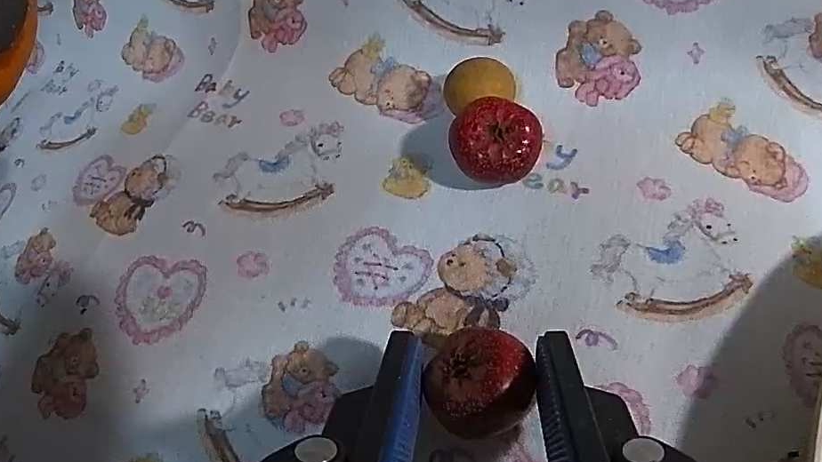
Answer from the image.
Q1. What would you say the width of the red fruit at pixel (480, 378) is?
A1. 2.3 cm

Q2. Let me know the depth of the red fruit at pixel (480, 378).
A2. 10.7 cm

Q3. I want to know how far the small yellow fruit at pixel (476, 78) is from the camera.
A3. 17.3 cm

